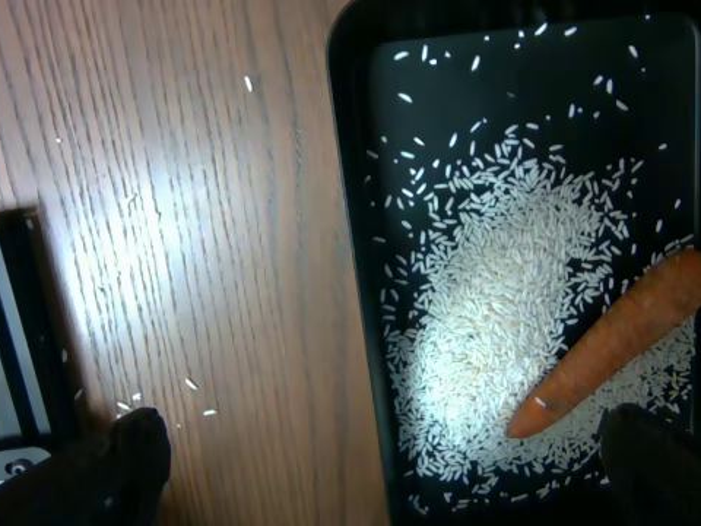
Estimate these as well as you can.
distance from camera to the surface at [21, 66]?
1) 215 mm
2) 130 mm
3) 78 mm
1
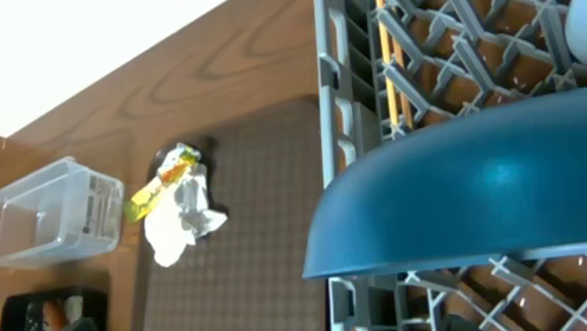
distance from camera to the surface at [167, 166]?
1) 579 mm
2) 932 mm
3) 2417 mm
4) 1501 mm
1
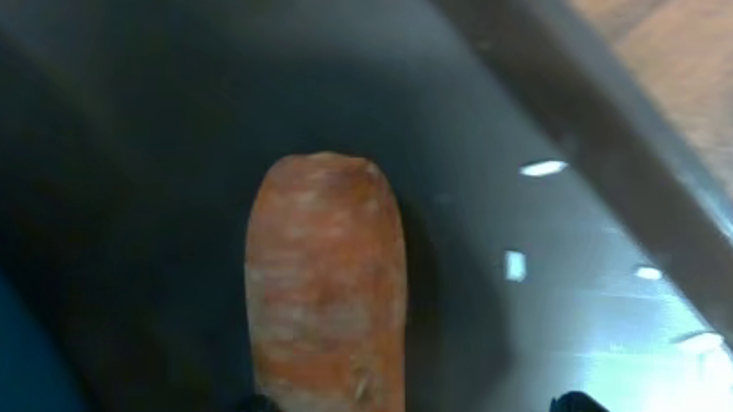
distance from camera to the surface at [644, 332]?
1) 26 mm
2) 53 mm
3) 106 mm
3
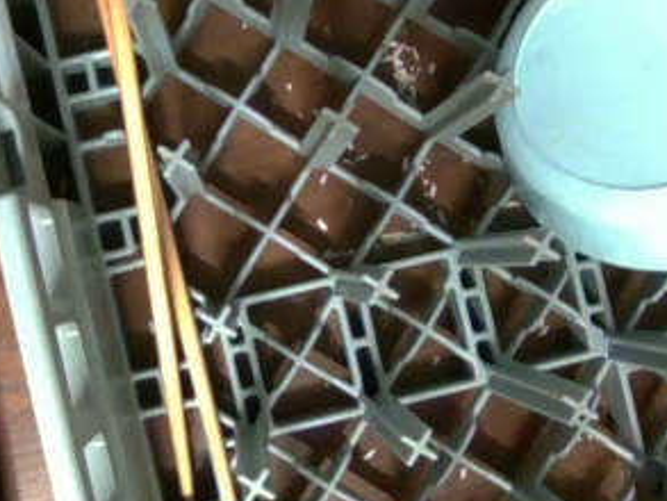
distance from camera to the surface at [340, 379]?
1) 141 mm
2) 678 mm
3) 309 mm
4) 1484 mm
3
